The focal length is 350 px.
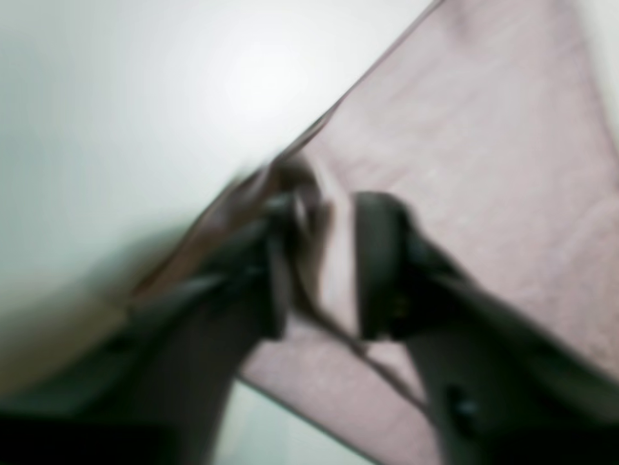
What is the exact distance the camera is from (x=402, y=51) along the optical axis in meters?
0.19

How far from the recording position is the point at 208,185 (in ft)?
0.51

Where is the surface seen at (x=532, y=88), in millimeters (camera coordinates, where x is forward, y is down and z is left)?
(238, -102, -158)

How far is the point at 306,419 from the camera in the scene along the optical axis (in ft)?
0.65

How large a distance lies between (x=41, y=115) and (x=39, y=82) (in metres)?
0.01

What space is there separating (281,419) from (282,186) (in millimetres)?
126

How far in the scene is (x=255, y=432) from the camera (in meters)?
0.18

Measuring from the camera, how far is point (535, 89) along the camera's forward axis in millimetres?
239

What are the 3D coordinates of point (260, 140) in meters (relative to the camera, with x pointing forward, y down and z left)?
(0.160, -0.041, 0.022)

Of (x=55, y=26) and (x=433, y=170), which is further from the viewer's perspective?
(x=433, y=170)

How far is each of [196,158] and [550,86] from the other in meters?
0.26

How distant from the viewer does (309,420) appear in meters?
0.20

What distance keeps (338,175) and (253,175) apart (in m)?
0.04

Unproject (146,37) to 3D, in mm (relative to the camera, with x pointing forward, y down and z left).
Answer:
(135, -73, 61)

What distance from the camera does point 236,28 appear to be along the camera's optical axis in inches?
5.82

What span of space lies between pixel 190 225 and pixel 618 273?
417 millimetres

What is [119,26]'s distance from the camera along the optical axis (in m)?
0.13

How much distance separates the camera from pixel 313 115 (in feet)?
0.56

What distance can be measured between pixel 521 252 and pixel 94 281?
0.28 metres

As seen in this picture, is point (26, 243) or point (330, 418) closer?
point (26, 243)
